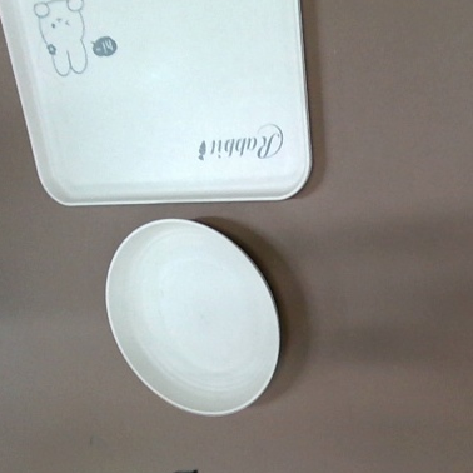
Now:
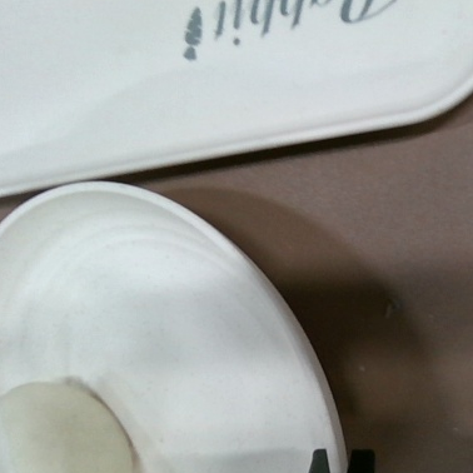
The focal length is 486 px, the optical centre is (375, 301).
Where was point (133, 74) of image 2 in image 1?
[177, 161]
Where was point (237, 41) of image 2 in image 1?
[219, 156]
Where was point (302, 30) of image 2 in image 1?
[243, 157]
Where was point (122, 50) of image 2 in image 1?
[172, 151]
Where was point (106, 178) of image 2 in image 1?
[165, 201]
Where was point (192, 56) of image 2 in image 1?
[201, 159]
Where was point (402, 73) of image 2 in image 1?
[278, 179]
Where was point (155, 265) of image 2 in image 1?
[188, 241]
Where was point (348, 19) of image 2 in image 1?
[260, 156]
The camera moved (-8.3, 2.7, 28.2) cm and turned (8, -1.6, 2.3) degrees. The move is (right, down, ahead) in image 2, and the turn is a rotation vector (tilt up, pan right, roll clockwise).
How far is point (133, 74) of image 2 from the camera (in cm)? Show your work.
In image 1: (177, 161)
Lens distortion: small
Without the rotation = (177, 161) rotated by (-8, 1.6, -2.3) degrees = (194, 241)
Shift in y = 241 - 74 = 167 px
Pixels from centre = 241 - 301 = -60 px
Depth = (focal length * move down - pixels from centre * move ahead) / shift = (486 * 2.7 - (-60) * 28.2) / 167 = (1312.2 - (-1692)) / 167 = 3004.2 / 167 = 18.0 cm
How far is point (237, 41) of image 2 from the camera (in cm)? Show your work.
In image 1: (219, 156)
Lens distortion: small
Without the rotation = (219, 156) rotated by (-8, 1.6, -2.3) degrees = (234, 234)
Shift in y = 234 - 41 = 193 px
Pixels from centre = 234 - 301 = -67 px
Depth = (focal length * move down - pixels from centre * move ahead) / shift = (486 * 2.7 - (-67) * 28.2) / 193 = (1312.2 - (-1889.4)) / 193 = 3201.6 / 193 = 16.6 cm
